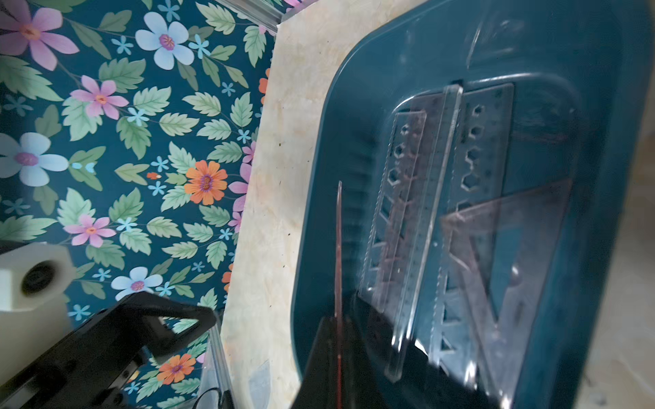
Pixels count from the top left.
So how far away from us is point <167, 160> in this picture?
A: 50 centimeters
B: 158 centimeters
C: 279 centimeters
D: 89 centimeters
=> A
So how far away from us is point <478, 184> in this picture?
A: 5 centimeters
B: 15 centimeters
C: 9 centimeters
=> B
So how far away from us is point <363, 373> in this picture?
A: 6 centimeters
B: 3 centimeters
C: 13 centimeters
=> A
